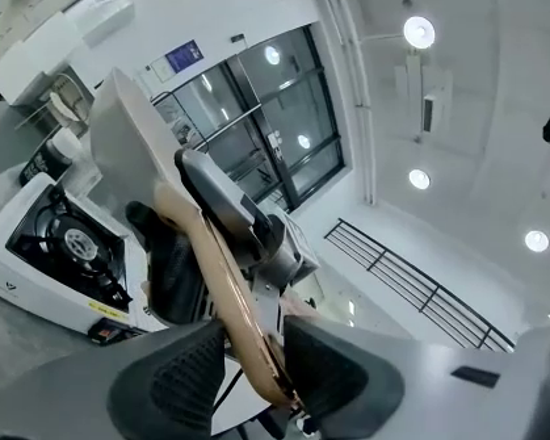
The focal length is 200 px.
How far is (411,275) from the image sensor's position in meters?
3.78

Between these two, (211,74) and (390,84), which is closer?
(211,74)

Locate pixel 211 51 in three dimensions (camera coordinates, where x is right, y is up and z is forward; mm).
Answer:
(-752, 2170, 2019)

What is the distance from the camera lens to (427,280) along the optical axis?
358.6cm

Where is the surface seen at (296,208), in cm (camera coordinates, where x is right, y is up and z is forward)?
(47.3, 26.6, 446.7)

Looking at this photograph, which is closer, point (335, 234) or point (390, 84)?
point (390, 84)

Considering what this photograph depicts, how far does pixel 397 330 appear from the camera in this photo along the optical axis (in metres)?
3.46

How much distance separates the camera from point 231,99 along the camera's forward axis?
2690 millimetres

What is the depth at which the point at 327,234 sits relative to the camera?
517.6 cm

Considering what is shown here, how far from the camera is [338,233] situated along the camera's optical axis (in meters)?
5.08

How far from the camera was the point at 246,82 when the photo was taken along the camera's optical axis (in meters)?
2.62

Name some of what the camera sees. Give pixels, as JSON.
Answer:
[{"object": "handle", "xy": [231, 292]}, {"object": "stove", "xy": [61, 247]}]

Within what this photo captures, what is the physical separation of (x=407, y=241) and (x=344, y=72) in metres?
3.84

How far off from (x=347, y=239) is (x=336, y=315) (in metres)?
2.90

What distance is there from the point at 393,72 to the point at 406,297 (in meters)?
4.34

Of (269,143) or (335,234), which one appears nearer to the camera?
(269,143)

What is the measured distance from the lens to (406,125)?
3.43 meters

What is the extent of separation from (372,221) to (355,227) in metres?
0.52
